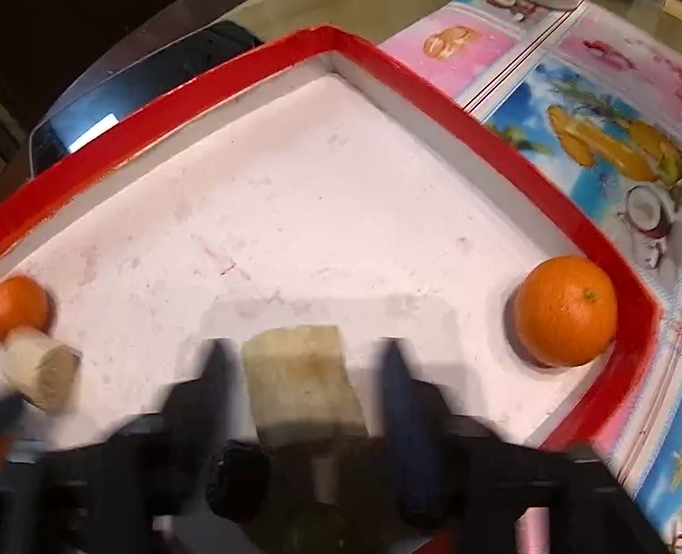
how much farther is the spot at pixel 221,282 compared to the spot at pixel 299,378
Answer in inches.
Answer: 1.8 inches
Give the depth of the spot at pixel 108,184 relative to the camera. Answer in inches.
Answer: 6.6 inches
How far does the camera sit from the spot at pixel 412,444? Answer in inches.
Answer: 3.3 inches
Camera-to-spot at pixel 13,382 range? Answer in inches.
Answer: 4.2 inches
